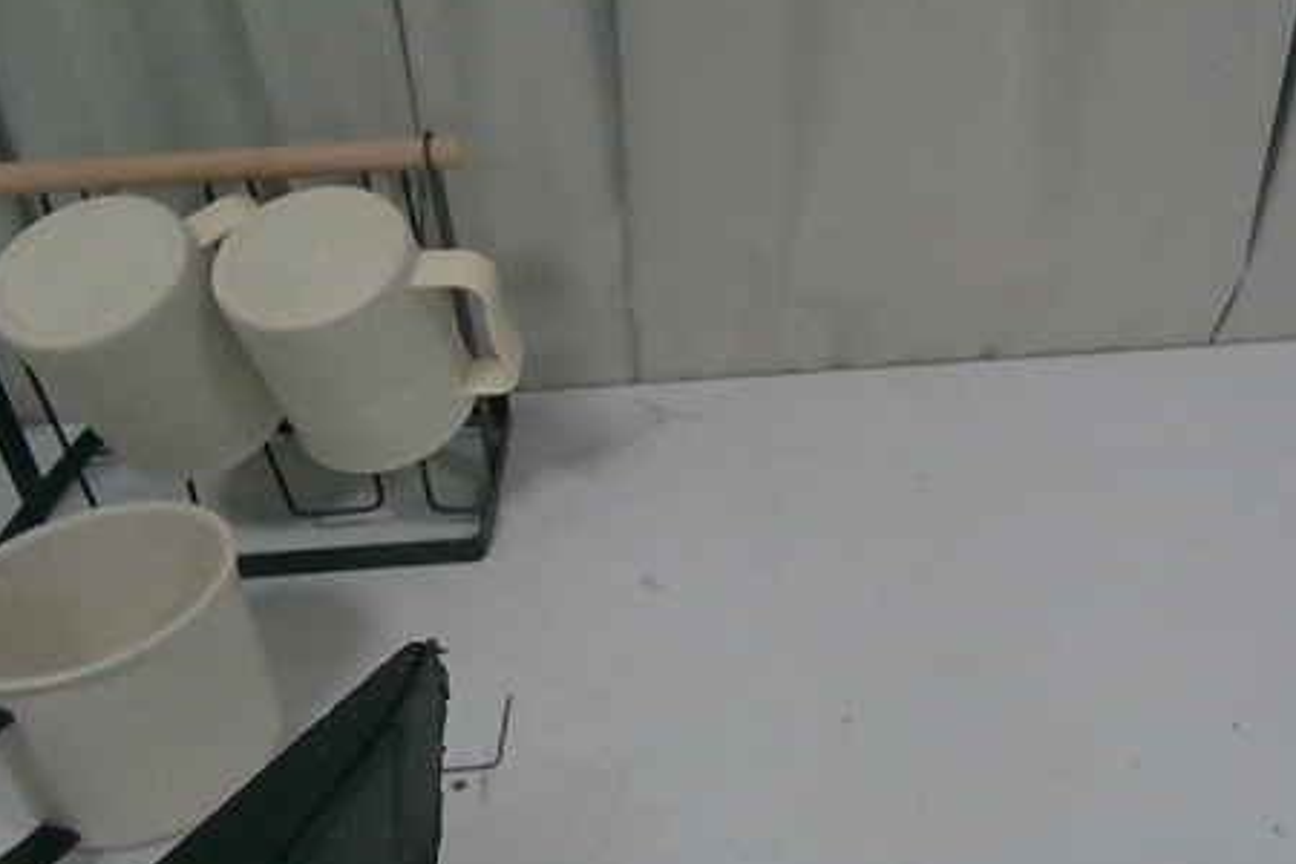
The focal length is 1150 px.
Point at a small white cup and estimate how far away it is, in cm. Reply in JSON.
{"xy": [332, 298], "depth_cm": 42.7}
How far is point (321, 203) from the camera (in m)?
0.450
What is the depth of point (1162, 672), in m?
0.464
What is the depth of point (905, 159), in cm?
58.5
